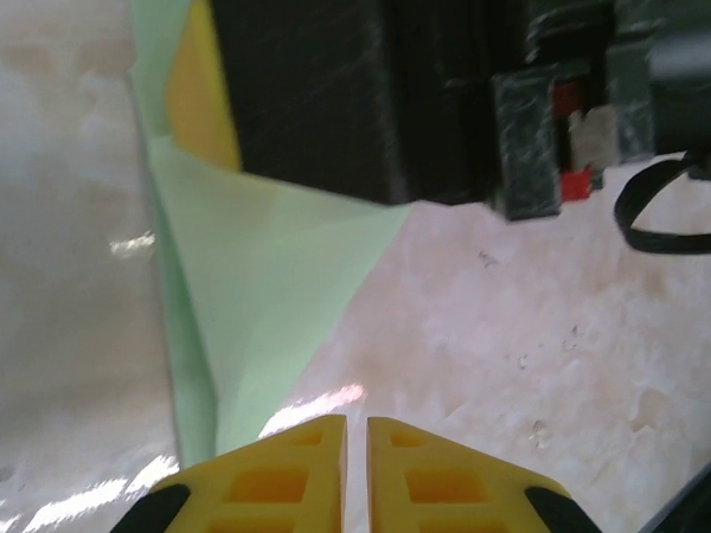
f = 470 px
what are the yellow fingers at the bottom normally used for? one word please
gripping
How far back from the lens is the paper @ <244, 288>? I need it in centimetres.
14.5 centimeters.
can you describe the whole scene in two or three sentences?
a pale green sheet, partly folded, lies on a shiny, mottled pinkish-beige surface. a scuffed black object with some red and grey parts and a yellow piece at one end covers part of the sheet. two yellow gripper fingers poke in from the bottom edge.
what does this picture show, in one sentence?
it's a close view from above of a black device with a yellow end resting over a light green sheet on a glossy pinkish surface, with yellow gripper fingers in front.
